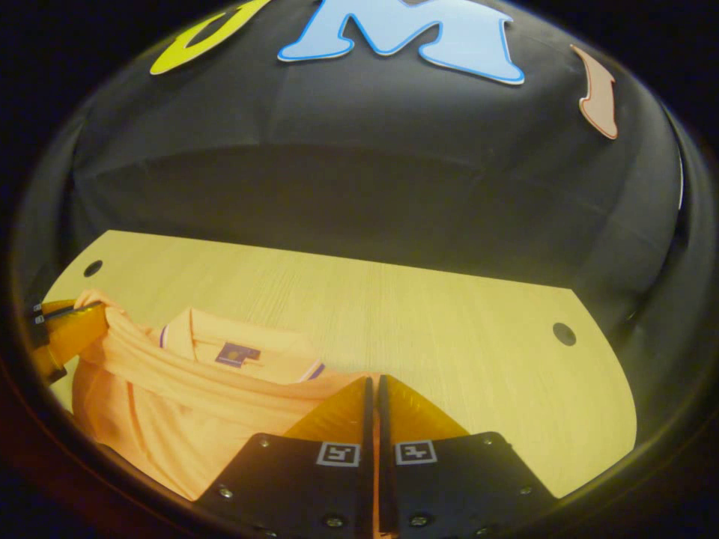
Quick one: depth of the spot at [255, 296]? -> Its depth is about 27 cm.
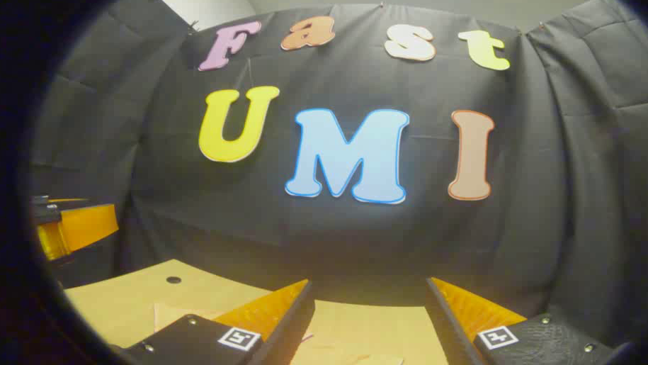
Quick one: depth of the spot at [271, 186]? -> Its depth is about 58 cm.
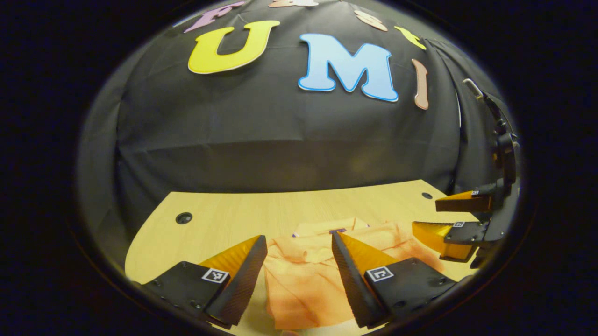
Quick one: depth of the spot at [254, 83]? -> Its depth is about 36 cm.
